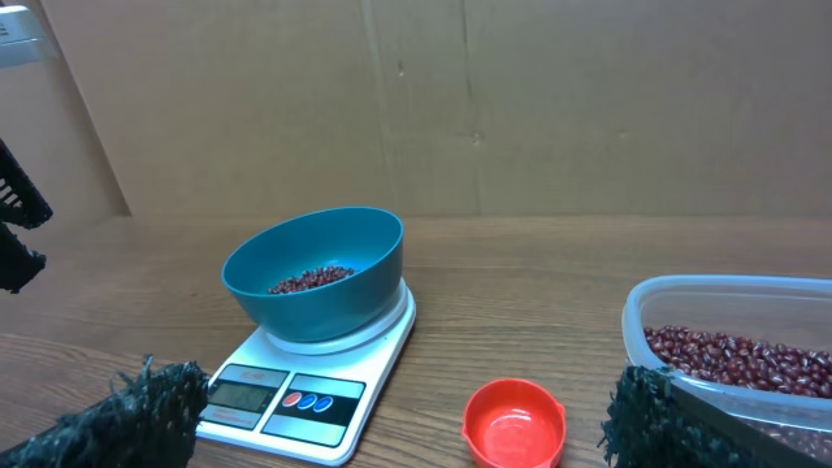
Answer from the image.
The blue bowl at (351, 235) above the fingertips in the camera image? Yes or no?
yes
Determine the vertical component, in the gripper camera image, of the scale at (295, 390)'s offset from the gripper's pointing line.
down 7 in
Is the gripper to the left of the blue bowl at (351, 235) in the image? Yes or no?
no
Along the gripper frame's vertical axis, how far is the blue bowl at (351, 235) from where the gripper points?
down 5 in
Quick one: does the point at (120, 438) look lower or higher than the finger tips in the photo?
lower
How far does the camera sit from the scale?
approx. 13 in
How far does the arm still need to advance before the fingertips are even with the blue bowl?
approx. 14 in
